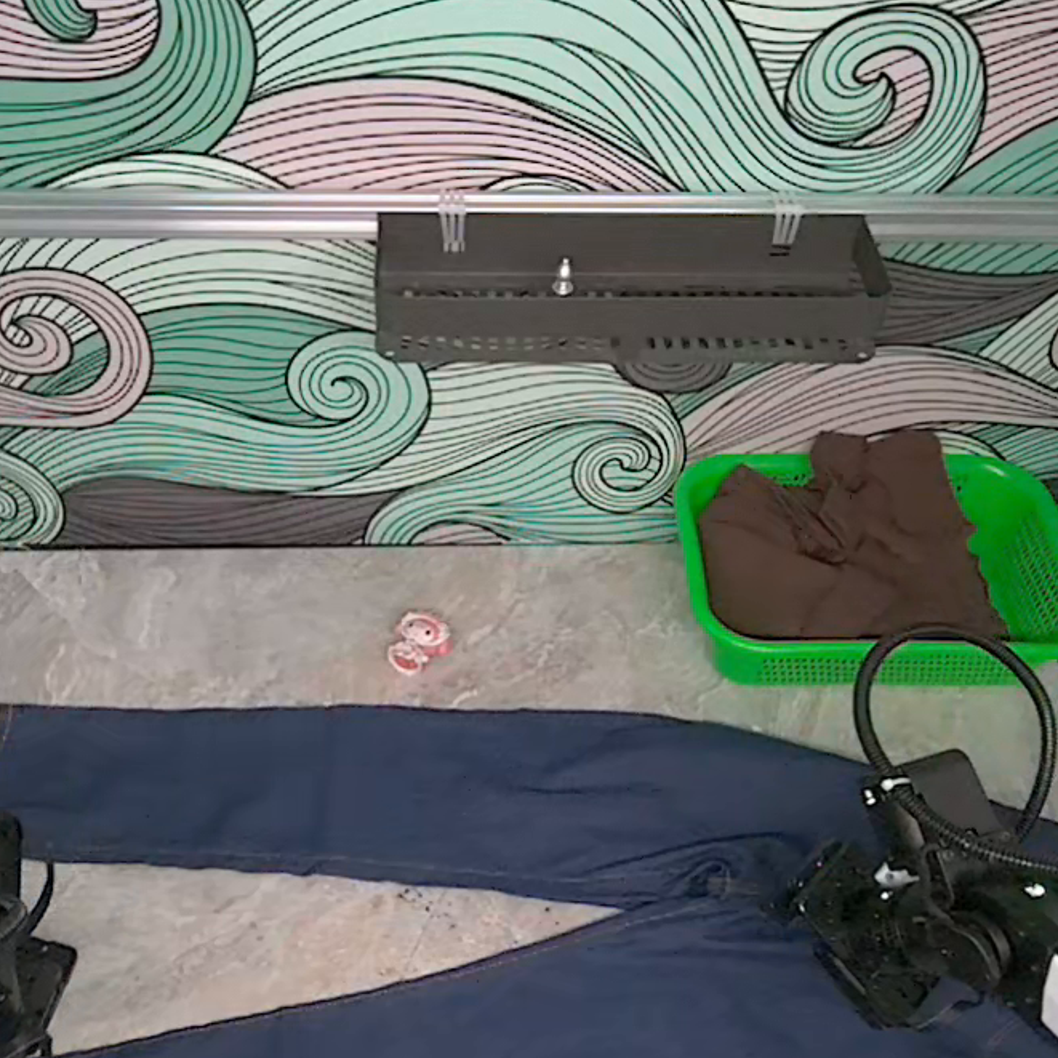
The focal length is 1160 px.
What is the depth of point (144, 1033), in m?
0.907
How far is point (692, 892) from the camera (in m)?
0.968
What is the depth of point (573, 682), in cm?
114.1
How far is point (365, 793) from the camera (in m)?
1.046
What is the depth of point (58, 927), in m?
0.965
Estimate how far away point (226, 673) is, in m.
1.144
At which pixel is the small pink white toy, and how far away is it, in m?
(421, 636), 1.131 m
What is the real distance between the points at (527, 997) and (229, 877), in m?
0.272
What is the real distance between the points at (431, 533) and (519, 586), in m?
0.121
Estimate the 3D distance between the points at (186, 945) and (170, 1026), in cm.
6.8
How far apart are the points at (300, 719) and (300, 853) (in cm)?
15.2
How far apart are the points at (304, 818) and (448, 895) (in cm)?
14.7
